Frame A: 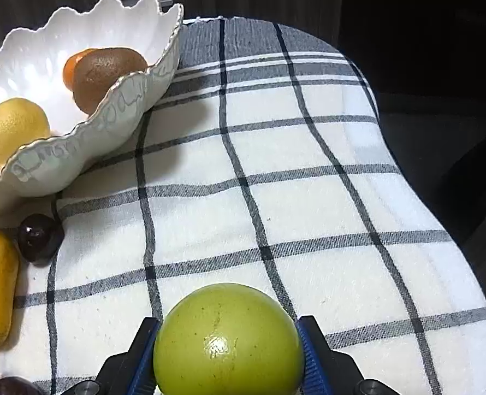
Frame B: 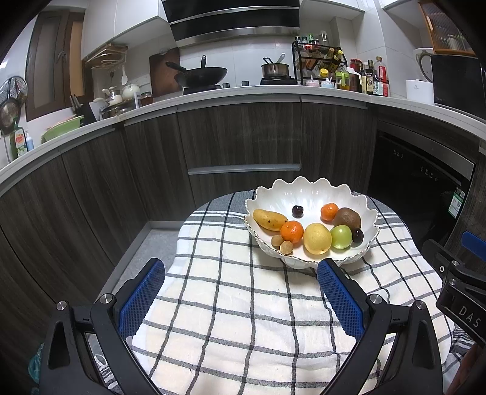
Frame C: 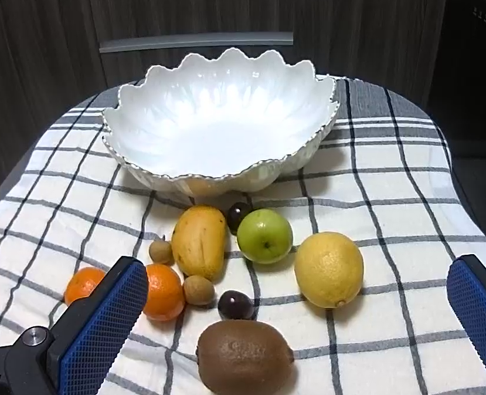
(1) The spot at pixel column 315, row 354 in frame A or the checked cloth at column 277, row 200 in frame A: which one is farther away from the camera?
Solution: It's the checked cloth at column 277, row 200 in frame A.
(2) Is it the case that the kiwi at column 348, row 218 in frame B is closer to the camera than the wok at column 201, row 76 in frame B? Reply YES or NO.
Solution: YES.
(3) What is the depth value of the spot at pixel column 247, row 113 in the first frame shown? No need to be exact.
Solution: The spot at pixel column 247, row 113 in the first frame shown sits about 0.25 metres away.
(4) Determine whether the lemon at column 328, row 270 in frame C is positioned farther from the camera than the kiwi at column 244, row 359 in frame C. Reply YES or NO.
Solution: YES.
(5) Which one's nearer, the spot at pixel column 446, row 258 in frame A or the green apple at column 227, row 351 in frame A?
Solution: The green apple at column 227, row 351 in frame A, by the look of it.
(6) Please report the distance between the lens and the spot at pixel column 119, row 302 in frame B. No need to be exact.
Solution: Its depth is about 0.06 metres.
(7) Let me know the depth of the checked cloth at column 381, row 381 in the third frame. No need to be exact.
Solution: Approximately 0.23 metres.
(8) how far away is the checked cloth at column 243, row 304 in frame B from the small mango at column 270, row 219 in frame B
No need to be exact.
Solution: Roughly 0.17 metres in a straight line.
